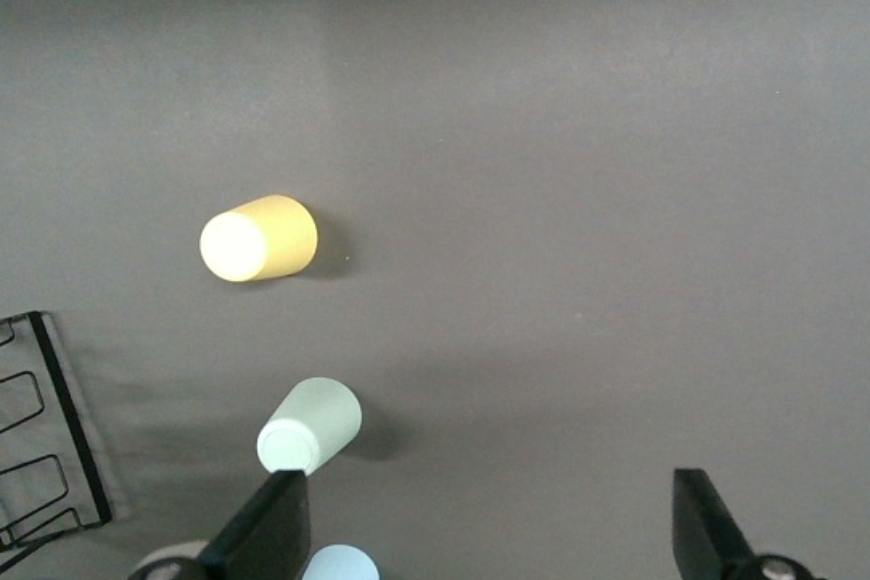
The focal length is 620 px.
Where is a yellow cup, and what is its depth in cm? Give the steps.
Pixel: (266, 238)
Edges: (201, 254), (315, 226)
Apparent span = sqrt((315 - 201)^2 + (254 - 226)^2) = 117 px
Physical span ≈ 10.2 cm
Distance from the camera = focal length * physical span / apparent span = 620 * 10.2 / 117 = 54.1 cm
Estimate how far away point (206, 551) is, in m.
0.115
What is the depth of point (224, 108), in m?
0.568
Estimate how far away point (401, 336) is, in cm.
59.7
